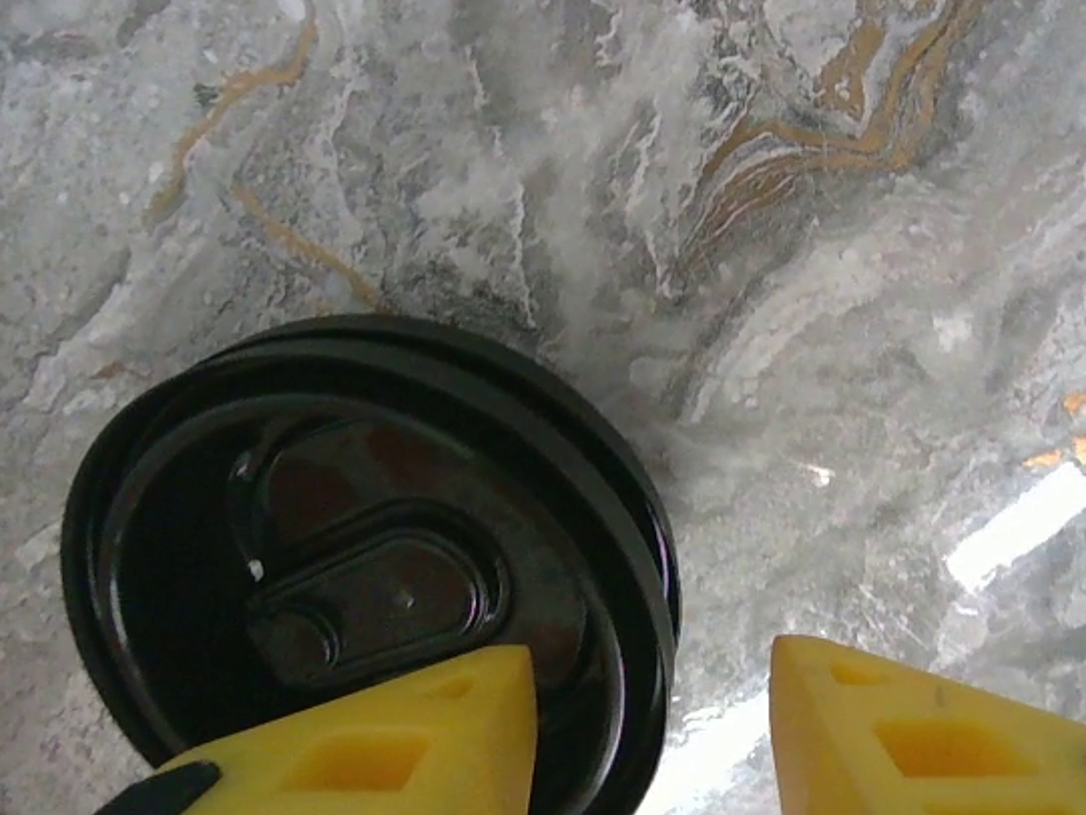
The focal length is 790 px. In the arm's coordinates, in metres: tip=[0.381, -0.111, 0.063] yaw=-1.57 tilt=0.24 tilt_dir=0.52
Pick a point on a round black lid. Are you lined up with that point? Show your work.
Round black lid: at (364, 565)
Where the gripper would land: (660, 643)
Error right in the picture ≈ -0.048 m
Error up in the picture ≈ 0.000 m
Picture right, in the arm's axes = (cos(yaw), sin(yaw)) = (cos(-1.57), sin(-1.57)) = (0.001, -1.000)
Picture up, in the arm's axes = (-sin(yaw), cos(yaw)) = (1.000, 0.001)
Move = error right * picture right + error up * picture up = -0.048 * (0.001, -1.000) + 0.000 * (1.000, 0.001) = (0.000, 0.048) m
New position = tip + move = (0.381, -0.111) + (0.000, 0.048) = (0.381, -0.063) m
Length of the move = sqrt(0.000^2 + 0.048^2) = 0.048 m
Lined up (within 0.02 m)? 0.048 >= 0.02, so no
